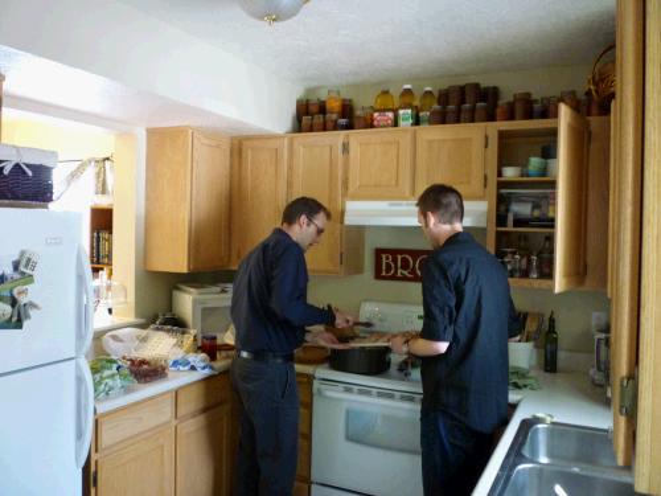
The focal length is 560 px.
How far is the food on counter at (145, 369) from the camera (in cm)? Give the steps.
Endpoints: (127, 368), (167, 368)
Physical size ~ 17.9 cm
Size in the image = 167 - 127 = 40 px
Depth = focal length * physical size / size in the image = 560 * 17.9 / 40 = 250.6 cm
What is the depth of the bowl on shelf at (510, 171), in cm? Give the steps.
Endpoints: (500, 171), (521, 171)
Physical size ~ 10.1 cm
Size in the image = 521 - 500 = 21 px
Depth = focal length * physical size / size in the image = 560 * 10.1 / 21 = 269.3 cm
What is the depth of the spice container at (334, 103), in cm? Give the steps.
Endpoints: (334, 90), (334, 114)
Physical size ~ 13.8 cm
Size in the image = 114 - 90 = 24 px
Depth = focal length * physical size / size in the image = 560 * 13.8 / 24 = 322.0 cm
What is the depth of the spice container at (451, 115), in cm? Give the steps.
Endpoints: (452, 105), (452, 123)
Physical size ~ 9.4 cm
Size in the image = 123 - 105 = 18 px
Depth = focal length * physical size / size in the image = 560 * 9.4 / 18 = 292.4 cm
